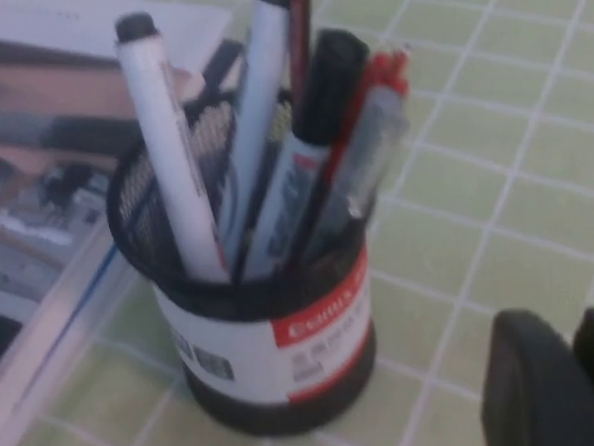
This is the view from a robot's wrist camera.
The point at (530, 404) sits 8.8 cm from the camera.
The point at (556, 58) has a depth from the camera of 44.1 cm.
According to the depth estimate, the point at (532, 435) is 8.1 cm from the camera.
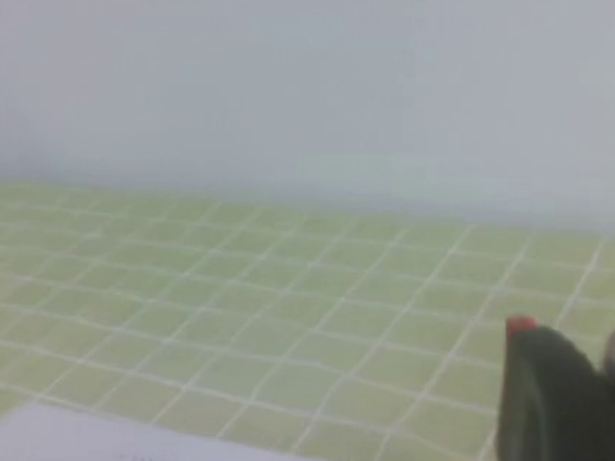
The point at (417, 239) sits 68.0 cm from the camera.
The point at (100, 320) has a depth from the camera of 64.9 cm.
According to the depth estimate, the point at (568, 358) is 10.5 cm from the camera.
